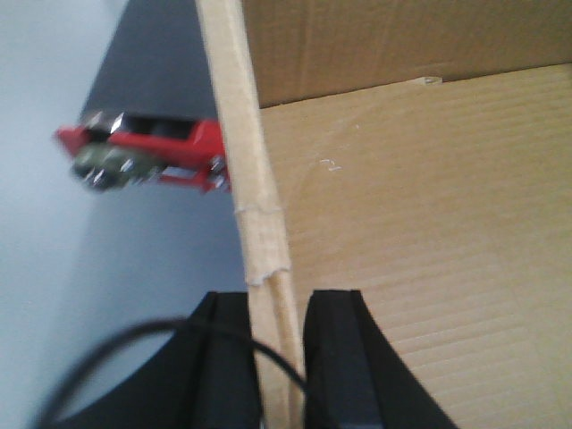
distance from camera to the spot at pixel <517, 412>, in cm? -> about 25.9 cm
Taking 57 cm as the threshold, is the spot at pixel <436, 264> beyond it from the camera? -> no
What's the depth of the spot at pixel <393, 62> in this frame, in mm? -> about 311 mm
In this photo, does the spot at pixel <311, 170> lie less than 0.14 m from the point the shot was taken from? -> no
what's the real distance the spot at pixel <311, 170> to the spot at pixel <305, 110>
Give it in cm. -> about 4.8 cm
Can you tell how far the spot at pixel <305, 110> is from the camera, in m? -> about 0.331 m
